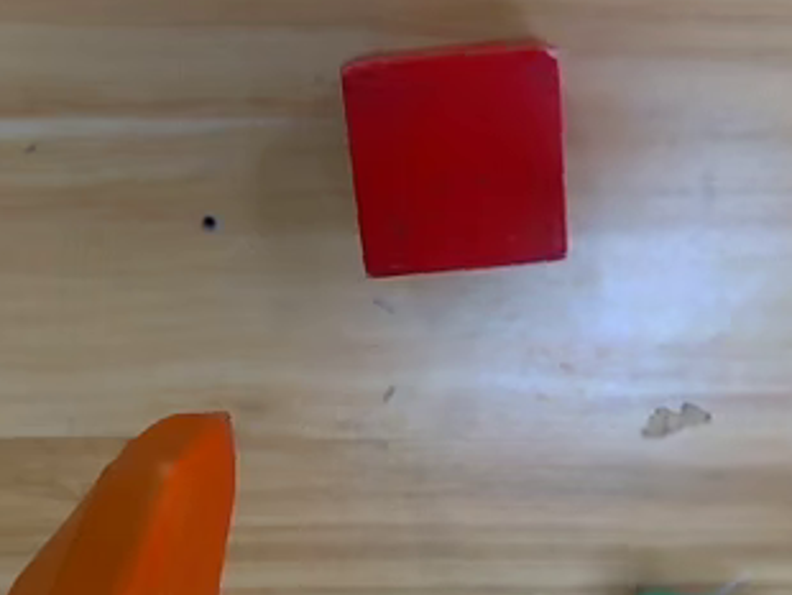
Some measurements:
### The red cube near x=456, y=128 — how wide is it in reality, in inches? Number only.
1.5

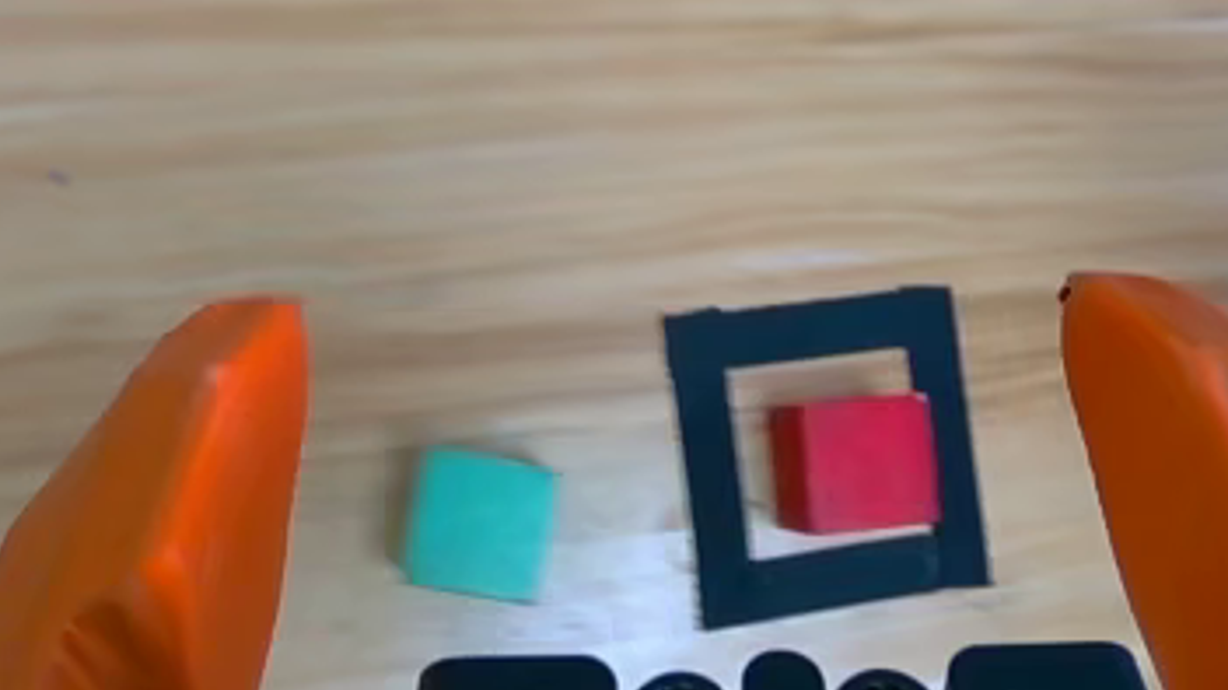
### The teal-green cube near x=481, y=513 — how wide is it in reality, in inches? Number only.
1.6

